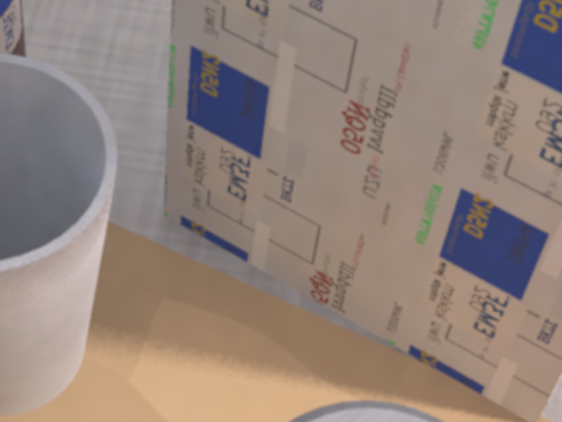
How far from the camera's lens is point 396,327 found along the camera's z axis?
0.485 m

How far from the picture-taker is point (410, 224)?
0.439m

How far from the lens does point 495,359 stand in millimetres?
467

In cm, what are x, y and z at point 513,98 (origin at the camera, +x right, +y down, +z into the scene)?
(5.9, -2.9, 37.5)

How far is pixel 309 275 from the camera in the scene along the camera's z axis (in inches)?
19.32

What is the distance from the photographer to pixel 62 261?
391 millimetres

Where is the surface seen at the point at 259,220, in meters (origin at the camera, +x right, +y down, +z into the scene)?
(-0.007, 0.003, 0.483)

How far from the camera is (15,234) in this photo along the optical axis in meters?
0.474

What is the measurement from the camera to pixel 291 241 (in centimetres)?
48.1

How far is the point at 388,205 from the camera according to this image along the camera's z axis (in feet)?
1.438

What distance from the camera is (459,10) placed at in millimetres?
363
